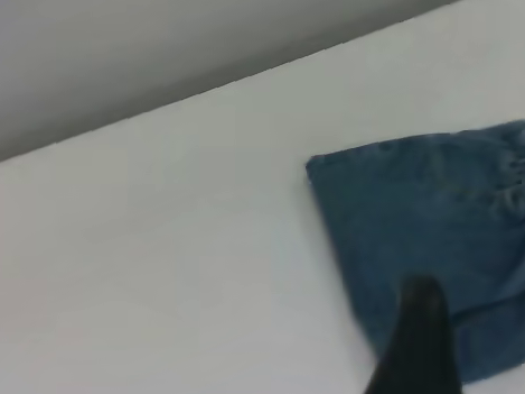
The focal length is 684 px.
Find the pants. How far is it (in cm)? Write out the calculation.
Location: (453, 222)
Opposite edges: (449, 134), (500, 372)
Apparent size = sqrt((500 - 449)^2 + (372 - 134)^2) = 243 px
Physical size ≈ 23.4 cm
Depth = focal length * physical size / apparent size = 684 * 23.4 / 243 = 65.9 cm
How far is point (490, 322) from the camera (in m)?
0.621
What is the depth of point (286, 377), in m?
0.613
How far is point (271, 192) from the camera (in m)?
0.705
